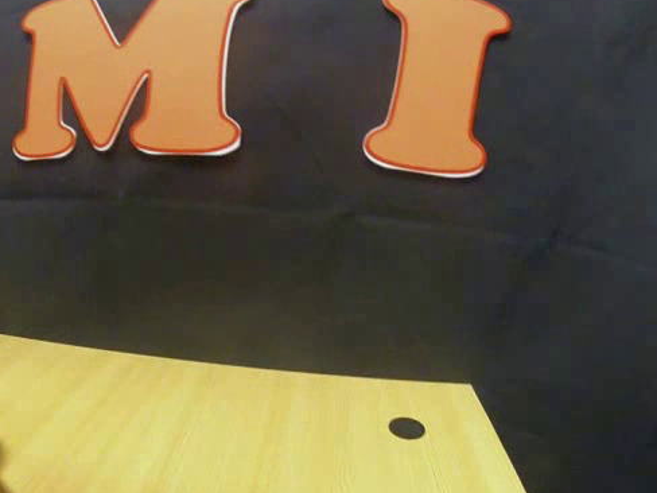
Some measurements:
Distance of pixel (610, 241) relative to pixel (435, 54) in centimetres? about 41.0 centimeters
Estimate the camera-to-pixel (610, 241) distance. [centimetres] about 58.4 centimeters
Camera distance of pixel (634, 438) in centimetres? about 51.1 centimeters
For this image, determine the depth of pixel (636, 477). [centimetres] about 48.3 centimeters
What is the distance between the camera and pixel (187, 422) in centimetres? about 51.9 centimeters
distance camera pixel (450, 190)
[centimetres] about 56.8 centimeters
